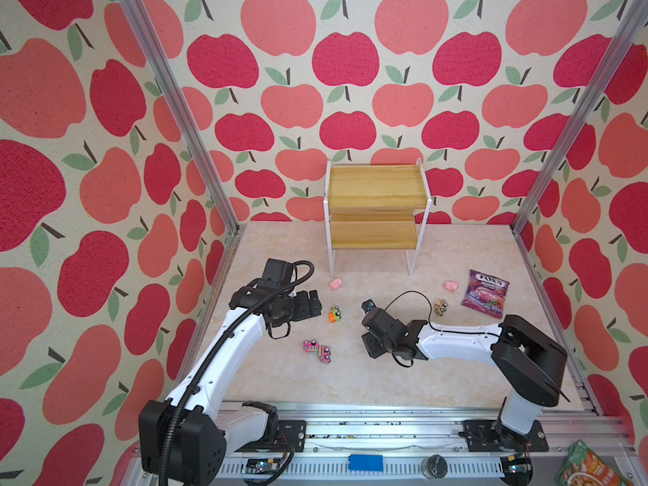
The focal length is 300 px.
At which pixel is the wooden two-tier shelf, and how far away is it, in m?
(368, 207), 0.819 m
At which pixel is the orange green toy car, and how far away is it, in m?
(334, 315), 0.952 m
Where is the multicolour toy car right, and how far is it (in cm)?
(440, 305), 97.0 cm
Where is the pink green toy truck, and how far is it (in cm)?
(324, 352), 87.4 cm
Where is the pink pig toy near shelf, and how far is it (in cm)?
(335, 284), 102.9 cm
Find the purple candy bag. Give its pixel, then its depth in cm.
(484, 293), 99.8 cm
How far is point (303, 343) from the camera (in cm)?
88.8
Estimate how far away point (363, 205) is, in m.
0.825
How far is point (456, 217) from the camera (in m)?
1.251
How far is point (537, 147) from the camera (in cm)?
100.1
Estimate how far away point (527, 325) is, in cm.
50.4
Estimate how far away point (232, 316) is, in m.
0.525
